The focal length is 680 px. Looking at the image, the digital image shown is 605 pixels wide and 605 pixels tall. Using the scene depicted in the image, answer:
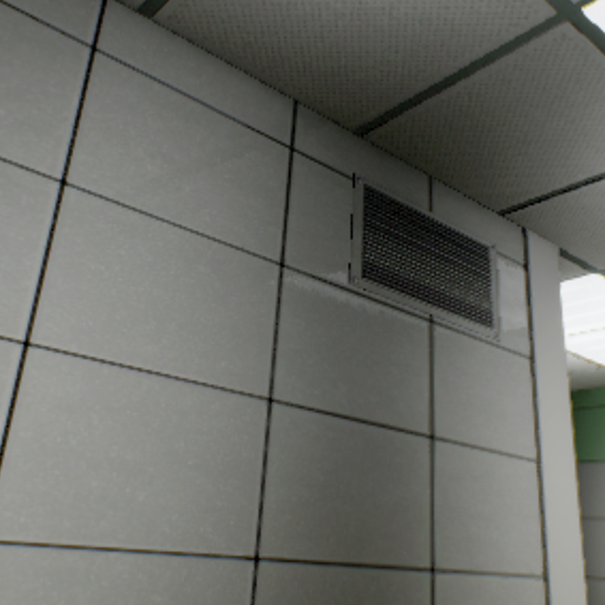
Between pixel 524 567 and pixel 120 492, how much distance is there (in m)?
1.90

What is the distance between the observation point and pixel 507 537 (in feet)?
9.65

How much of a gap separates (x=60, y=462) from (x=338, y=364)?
42.1 inches

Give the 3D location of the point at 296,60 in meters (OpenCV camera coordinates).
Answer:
(-0.02, -0.88, 2.44)

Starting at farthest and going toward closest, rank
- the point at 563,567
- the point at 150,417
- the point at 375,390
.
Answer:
the point at 563,567, the point at 375,390, the point at 150,417

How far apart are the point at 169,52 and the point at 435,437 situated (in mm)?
1781

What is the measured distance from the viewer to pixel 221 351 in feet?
7.24

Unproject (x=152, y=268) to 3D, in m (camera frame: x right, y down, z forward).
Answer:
(-0.46, -0.11, 2.11)

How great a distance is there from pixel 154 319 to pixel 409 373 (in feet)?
3.75

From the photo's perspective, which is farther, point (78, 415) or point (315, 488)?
point (315, 488)

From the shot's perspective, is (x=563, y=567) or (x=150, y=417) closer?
(x=150, y=417)

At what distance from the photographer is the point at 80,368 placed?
189cm

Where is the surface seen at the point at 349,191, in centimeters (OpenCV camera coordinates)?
(19, -46, 278)

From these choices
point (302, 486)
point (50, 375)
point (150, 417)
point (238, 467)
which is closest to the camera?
point (50, 375)

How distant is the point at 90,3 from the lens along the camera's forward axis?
2.16 meters

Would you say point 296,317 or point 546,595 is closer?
point 296,317

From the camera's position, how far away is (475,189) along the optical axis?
10.6 ft

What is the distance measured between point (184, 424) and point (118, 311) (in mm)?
392

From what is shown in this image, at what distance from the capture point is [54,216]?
6.35 ft

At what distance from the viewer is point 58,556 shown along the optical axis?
1.76 metres

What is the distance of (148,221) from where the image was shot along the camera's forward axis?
213 centimetres

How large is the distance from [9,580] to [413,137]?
2.15m

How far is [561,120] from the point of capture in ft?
8.79
